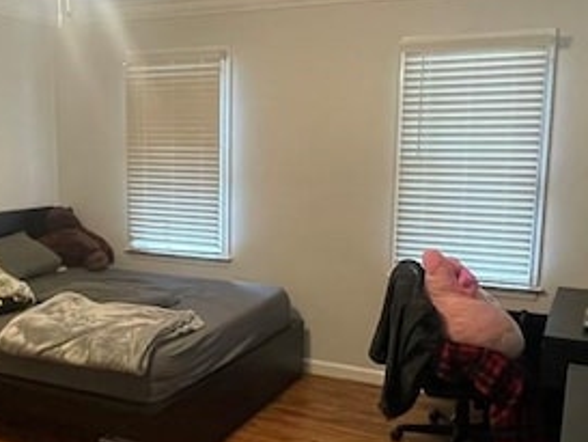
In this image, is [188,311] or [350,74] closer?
[188,311]

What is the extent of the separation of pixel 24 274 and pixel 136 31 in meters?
1.94

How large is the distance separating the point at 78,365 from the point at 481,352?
1924 mm

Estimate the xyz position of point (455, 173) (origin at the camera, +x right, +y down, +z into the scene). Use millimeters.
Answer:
(975, -280, 4167)

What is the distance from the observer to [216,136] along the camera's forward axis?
4758 mm

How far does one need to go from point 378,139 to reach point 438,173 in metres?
0.44

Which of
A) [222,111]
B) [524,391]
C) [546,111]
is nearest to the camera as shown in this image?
[524,391]

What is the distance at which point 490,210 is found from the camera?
4116 mm

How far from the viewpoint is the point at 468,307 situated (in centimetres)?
332

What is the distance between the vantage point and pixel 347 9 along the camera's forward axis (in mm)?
4317

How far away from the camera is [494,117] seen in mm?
4050

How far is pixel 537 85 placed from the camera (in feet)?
12.9

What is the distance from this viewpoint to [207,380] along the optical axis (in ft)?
11.0

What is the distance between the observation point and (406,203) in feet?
14.1

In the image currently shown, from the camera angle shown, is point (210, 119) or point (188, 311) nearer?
point (188, 311)

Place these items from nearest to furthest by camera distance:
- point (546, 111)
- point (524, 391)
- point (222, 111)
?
point (524, 391), point (546, 111), point (222, 111)

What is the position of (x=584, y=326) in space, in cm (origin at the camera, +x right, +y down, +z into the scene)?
(133, 49, 315)

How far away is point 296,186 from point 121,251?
1.61 meters

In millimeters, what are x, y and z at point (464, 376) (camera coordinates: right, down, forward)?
(814, 753, 3256)

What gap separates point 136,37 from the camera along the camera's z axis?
4.97m

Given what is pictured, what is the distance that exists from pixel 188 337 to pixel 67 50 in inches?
119

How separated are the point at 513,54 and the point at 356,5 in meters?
1.01

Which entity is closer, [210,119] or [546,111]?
[546,111]
